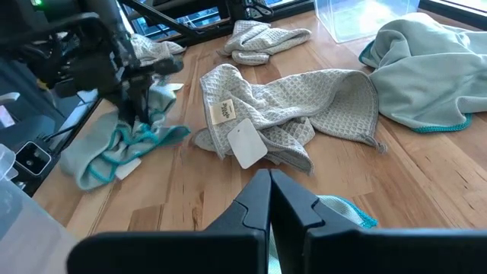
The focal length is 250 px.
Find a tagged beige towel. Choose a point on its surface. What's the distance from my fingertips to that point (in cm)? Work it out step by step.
Where the fingertips would meet: at (272, 179), depth ≈ 10.9 cm
Tagged beige towel: at (289, 106), depth ≈ 31.5 cm
Ahead = object depth - fingertip depth = 31.5 - 10.9 = 20.6 cm
Right of the fingertips ≈ 4.2 cm
Down from the fingertips ≈ -5.8 cm
Straight-line distance = sqrt(ahead^2 + right^2 + down^2) = sqrt(20.6^2 + 4.2^2 + (-5.8)^2) = 21.8 cm
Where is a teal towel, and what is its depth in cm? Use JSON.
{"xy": [114, 148], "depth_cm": 35.6}
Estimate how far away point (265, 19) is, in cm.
68.4
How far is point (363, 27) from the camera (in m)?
0.472
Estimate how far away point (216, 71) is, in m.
0.330
